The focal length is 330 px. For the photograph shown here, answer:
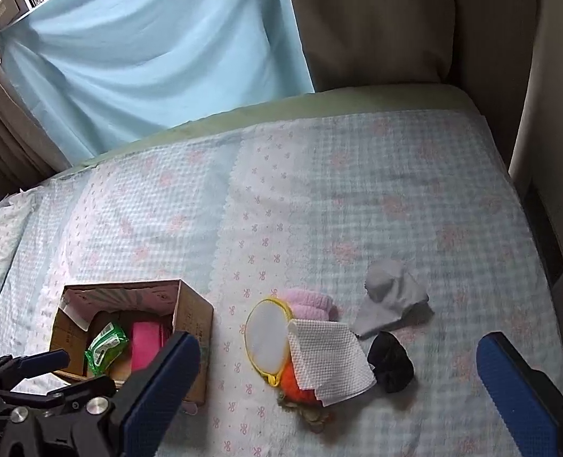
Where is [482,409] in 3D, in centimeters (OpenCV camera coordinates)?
(24.0, 22.6, 30.1)

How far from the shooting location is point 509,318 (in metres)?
0.350

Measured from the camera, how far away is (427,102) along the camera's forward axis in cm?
65.5

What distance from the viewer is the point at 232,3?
2.647 ft

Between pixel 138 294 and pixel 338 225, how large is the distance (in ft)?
1.164

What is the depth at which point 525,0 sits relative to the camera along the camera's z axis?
0.412 m

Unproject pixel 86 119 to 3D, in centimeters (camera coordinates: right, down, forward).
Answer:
(-88.1, -47.8, 120.5)

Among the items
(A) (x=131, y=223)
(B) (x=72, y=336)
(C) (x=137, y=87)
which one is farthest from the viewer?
(C) (x=137, y=87)

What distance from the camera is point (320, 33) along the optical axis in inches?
26.91

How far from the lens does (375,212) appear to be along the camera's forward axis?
0.527 m

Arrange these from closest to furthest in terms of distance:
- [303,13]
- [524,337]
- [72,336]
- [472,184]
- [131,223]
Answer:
[524,337]
[472,184]
[72,336]
[303,13]
[131,223]

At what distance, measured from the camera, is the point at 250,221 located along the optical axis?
60.9 centimetres

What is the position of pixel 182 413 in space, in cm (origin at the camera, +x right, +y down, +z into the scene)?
(-16.7, 28.4, 43.9)

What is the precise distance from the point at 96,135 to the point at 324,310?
4.452 ft

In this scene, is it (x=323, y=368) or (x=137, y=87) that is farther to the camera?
(x=137, y=87)

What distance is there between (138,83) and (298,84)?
598 mm

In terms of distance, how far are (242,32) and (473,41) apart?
670 millimetres

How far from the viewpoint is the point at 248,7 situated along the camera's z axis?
816mm

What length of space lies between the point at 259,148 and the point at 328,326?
0.450 meters

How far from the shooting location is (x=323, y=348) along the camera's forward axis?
38.4 centimetres

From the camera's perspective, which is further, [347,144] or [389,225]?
[347,144]

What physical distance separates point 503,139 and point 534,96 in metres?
0.188

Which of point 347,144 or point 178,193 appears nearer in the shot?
point 347,144
